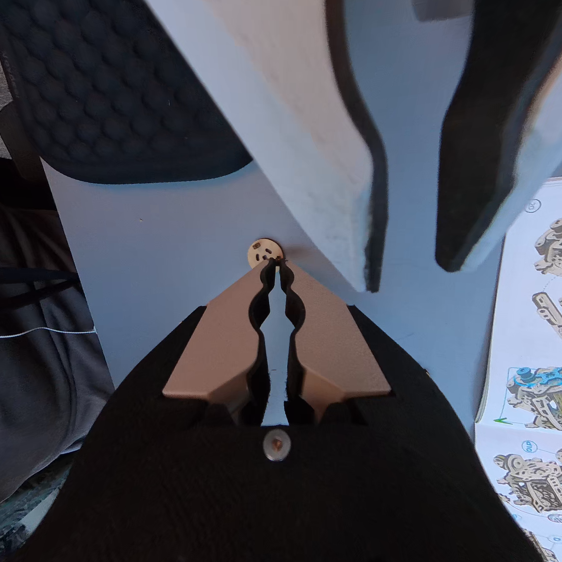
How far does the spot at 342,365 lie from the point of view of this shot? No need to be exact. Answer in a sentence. It's roughly 7 cm from the lens.
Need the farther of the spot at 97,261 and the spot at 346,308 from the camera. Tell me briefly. Probably the spot at 97,261.
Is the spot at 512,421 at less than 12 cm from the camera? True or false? False.
